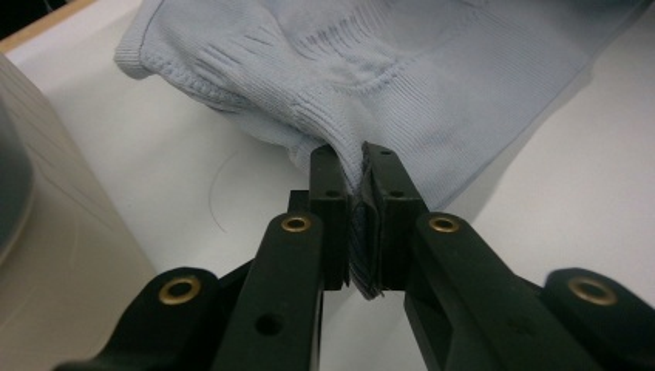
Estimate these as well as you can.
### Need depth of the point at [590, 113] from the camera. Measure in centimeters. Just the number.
15.3

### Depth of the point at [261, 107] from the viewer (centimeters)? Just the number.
12.5

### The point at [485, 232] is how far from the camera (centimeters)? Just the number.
13.2

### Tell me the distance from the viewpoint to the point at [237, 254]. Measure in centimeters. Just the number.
14.8

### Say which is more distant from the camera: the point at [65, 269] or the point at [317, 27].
point at [317, 27]

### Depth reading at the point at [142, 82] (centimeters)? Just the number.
23.5

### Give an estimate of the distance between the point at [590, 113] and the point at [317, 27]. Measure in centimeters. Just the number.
13.6

